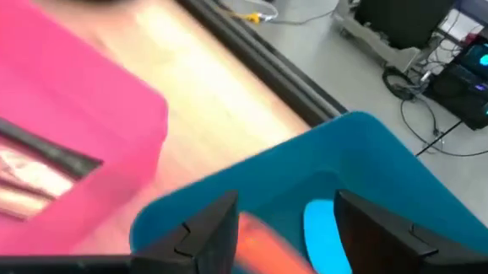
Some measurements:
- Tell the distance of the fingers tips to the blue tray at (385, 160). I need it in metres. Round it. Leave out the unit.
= 0.15
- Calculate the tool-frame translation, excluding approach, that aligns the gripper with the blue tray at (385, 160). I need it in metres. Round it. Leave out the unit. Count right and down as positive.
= (0.09, 0.03)
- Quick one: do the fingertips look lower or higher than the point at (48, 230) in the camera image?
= higher
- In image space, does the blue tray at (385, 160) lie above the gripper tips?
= yes
